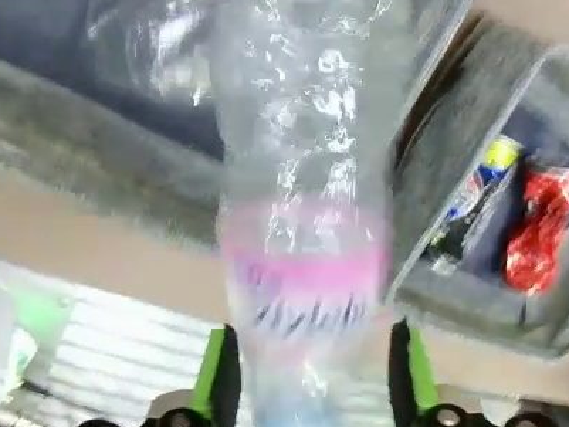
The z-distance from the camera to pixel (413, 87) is 0.27 metres.
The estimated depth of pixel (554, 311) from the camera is 0.49 metres.
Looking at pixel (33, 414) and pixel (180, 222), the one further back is pixel (33, 414).
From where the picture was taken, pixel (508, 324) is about 0.50 metres away.
